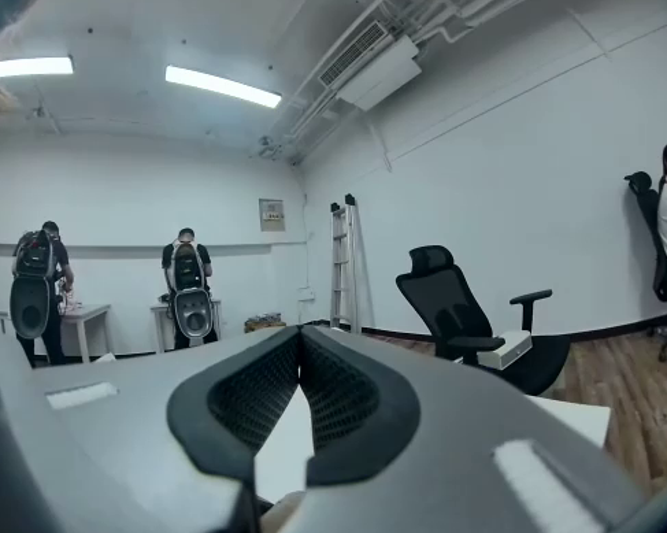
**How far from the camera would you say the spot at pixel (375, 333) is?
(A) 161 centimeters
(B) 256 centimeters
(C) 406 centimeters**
(B) 256 centimeters

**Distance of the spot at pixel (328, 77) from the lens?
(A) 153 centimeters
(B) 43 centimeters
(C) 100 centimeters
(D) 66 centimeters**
(A) 153 centimeters

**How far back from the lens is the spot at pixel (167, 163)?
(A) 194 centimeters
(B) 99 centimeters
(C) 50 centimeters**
(A) 194 centimeters

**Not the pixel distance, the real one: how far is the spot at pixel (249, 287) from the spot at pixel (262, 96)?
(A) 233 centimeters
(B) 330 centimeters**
(A) 233 centimeters

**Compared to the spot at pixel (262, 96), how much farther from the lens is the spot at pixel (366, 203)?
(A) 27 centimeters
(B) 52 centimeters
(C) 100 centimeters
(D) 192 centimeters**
(C) 100 centimeters

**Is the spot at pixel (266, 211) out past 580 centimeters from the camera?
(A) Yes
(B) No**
(B) No

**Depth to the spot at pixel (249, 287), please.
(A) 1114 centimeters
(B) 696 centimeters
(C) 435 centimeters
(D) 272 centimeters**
(D) 272 centimeters

